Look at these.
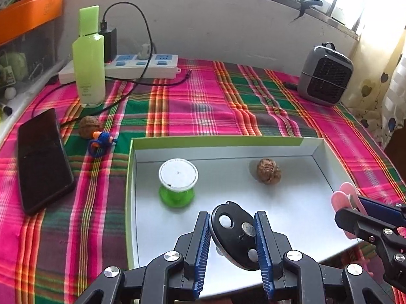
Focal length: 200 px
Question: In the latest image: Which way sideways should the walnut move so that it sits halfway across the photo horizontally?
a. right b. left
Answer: b

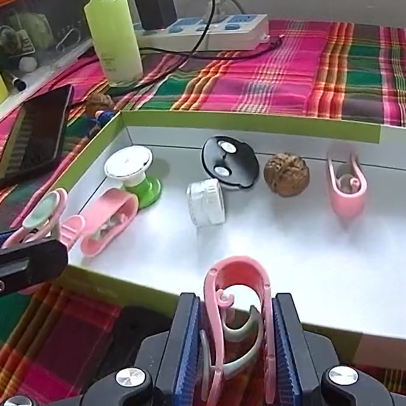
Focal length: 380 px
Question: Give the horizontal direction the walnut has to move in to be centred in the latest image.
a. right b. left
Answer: b

